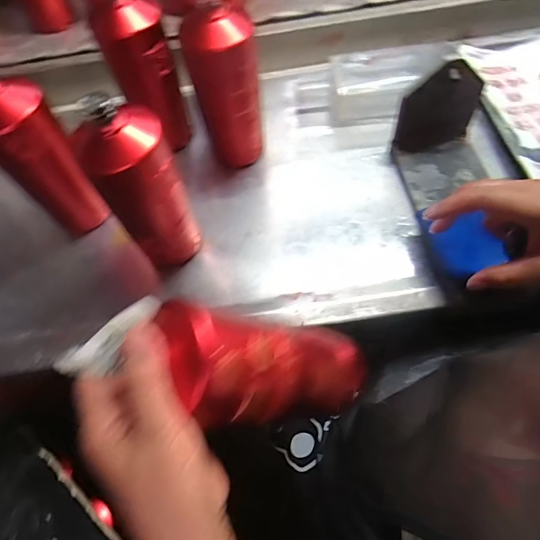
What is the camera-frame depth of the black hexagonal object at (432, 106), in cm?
50.4
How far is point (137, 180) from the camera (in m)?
0.40
